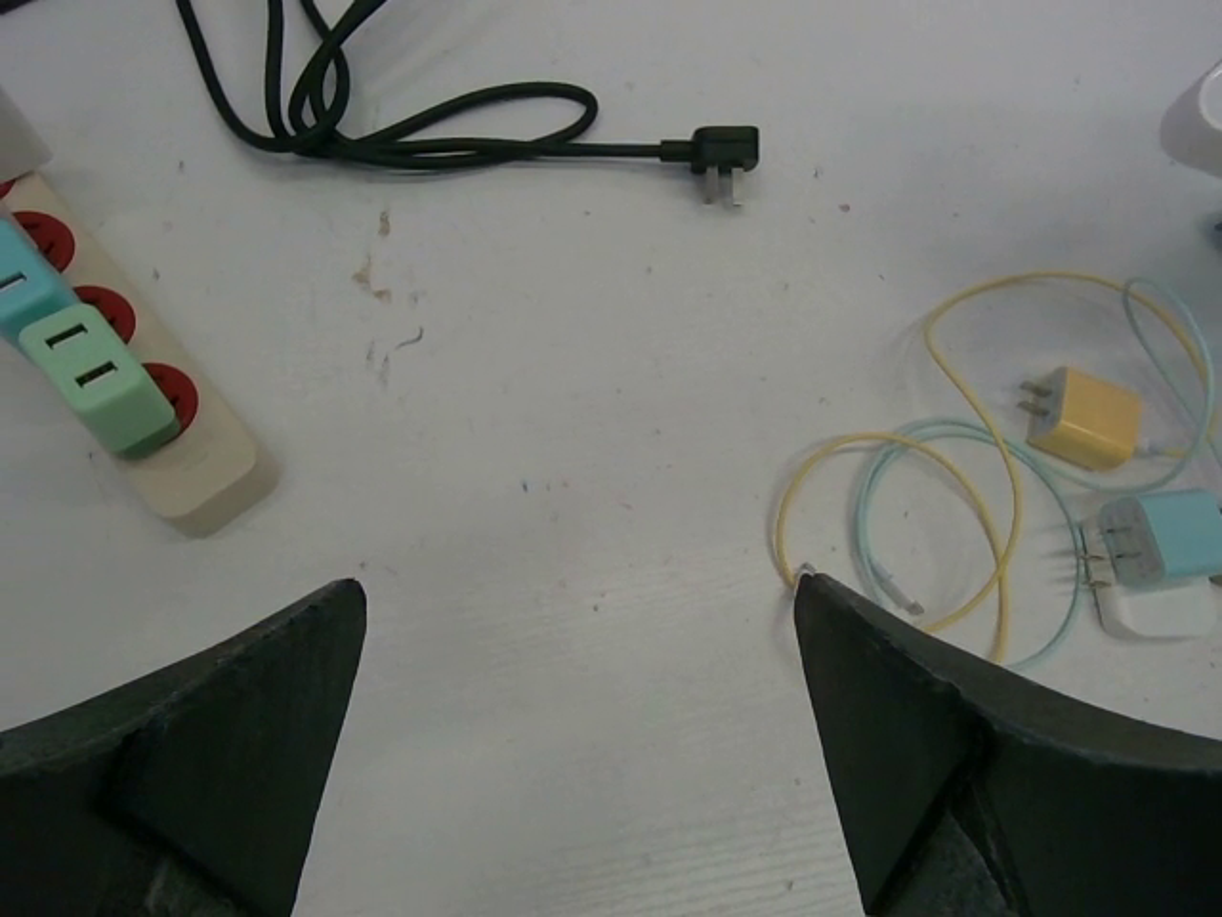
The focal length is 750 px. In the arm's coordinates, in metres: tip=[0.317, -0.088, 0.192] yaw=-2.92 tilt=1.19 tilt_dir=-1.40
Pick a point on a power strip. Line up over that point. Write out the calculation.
Power strip: pixel (214, 472)
Where the gripper would land: (537, 666)
Gap right in the picture ≈ -0.130 m
Gap up in the picture ≈ 0.069 m
Picture right, in the arm's axes = (cos(yaw), sin(yaw)) = (cos(-2.92), sin(-2.92)) = (-0.976, -0.220)
Picture up, in the arm's axes = (-sin(yaw), cos(yaw)) = (0.220, -0.976)
Move = gap right × picture right + gap up × picture up = -0.130 × (-0.976, -0.220) + 0.069 × (0.220, -0.976) = (0.142, -0.039) m
Goal = tip + move = (0.317, -0.088) + (0.142, -0.039) = (0.459, -0.127) m
Length of the move = √(0.142² + (-0.039)²) = 0.147 m
Lined up before moving (within 0.02 m)? 0.147 ≥ 0.02, so no
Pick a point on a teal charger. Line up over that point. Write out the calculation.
Teal charger: pixel (1165, 533)
Where the gripper would land: (537, 666)
Gap right in the picture ≈ 0.284 m
Gap up in the picture ≈ 0.058 m
Picture right, in the arm's axes = (cos(yaw), sin(yaw)) = (cos(-2.92), sin(-2.92)) = (-0.976, -0.220)
Picture up, in the arm's axes = (-sin(yaw), cos(yaw)) = (0.220, -0.976)
Move = gap right × picture right + gap up × picture up = 0.284 × (-0.976, -0.220) + 0.058 × (0.220, -0.976) = (-0.264, -0.119) m
Goal = tip + move = (0.317, -0.088) + (-0.264, -0.119) = (0.053, -0.207) m
Length of the move = √((-0.264)² + (-0.119)²) = 0.290 m
Lined up before moving (within 0.02 m)? 0.290 ≥ 0.02, so no
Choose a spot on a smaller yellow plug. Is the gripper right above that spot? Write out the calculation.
Smaller yellow plug: pixel (1083, 419)
Where the gripper would land: (537, 666)
Gap right in the picture ≈ 0.269 m
Gap up in the picture ≈ 0.122 m
Picture right, in the arm's axes = (cos(yaw), sin(yaw)) = (cos(-2.92), sin(-2.92)) = (-0.976, -0.220)
Picture up, in the arm's axes = (-sin(yaw), cos(yaw)) = (0.220, -0.976)
Move = gap right × picture right + gap up × picture up = 0.269 × (-0.976, -0.220) + 0.122 × (0.220, -0.976) = (-0.236, -0.178) m
Goal = tip + move = (0.317, -0.088) + (-0.236, -0.178) = (0.081, -0.266) m
Length of the move = √((-0.236)² + (-0.178)²) = 0.296 m
Lined up (within 0.02 m)? 0.296 ≥ 0.02, so no
